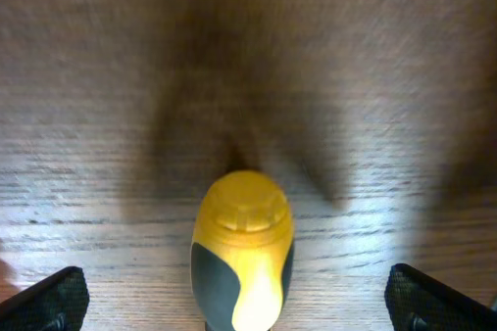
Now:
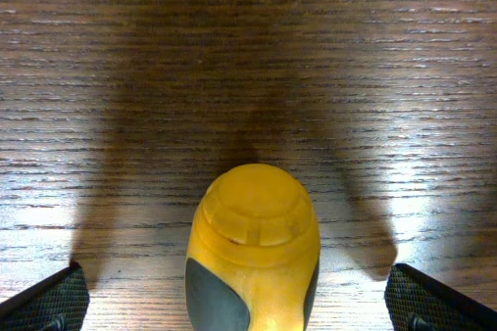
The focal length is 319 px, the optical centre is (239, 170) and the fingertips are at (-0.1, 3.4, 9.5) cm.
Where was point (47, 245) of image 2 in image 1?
[77, 237]
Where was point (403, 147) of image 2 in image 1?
[361, 158]
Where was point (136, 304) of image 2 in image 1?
[148, 287]
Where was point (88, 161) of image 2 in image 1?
[114, 169]
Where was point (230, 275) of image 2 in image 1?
[225, 253]
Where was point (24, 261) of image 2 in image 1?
[57, 251]
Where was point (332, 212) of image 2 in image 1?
[309, 210]
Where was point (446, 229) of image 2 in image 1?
[402, 224]
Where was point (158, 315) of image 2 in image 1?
[166, 298]
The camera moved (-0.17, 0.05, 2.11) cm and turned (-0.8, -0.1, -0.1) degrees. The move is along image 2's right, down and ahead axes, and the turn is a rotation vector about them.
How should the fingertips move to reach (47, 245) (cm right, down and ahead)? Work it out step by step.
Match in image 1: (77, 237)
Lens distortion: small
Corrected for the turn = (77, 237) rotated by (0.8, 0.1, 0.1) degrees = (78, 232)
Parallax in x = 78 − 47 = 31 px
Pixels from centre = 78 − 239 = -161 px
Depth = (focal length × move right − pixels from centre × move ahead) / parallax = (319 × (-0.17) − (-161) × 2.11) / 31 = (-54.23 − (-339.71)) / 31 = 285.48 / 31 = 9.2 cm
Right of the camera = (x − centre x) × depth / focal length = (47 − 239) × 9.2 / 319 = -5.5 cm
Down from the camera = (y − centre y) × depth / focal length = (245 − 170) × 9.2 / 319 = 2.2 cm
Offset = (right, down, depth) − fingertips = (-5.5, 2.2, 9.2) − (-0.1, 3.4, 9.5) = (-5.4, -1.2, -0.3) cm
If I closed now, would that point be between the fingertips? no
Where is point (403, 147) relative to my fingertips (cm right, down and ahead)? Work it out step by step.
Match in image 1: (361, 158)
Lens distortion: small
Corrected for the turn = (361, 158) rotated by (0.8, 0.1, 0.1) degrees = (362, 154)
Parallax in x = 362 − 403 = -41 px
Pixels from centre = 362 − 239 = 123 px
Depth = (focal length × move right − pixels from centre × move ahead) / parallax = (319 × (-0.17) − 123 × 2.11) / (-41) = (-54.23 − 259.53) / (-41) = -313.76 / (-41) = 7.7 cm
Right of the camera = (x − centre x) × depth / focal length = (403 − 239) × 7.7 / 319 = 4.0 cm
Down from the camera = (y − centre y) × depth / focal length = (147 − 170) × 7.7 / 319 = -0.6 cm
Offset = (right, down, depth) − fingertips = (4.0, -0.6, 7.7) − (-0.1, 3.4, 9.5) = (4.1, -4.0, -1.8) cm
If I closed now, would that point be between the fingertips? no
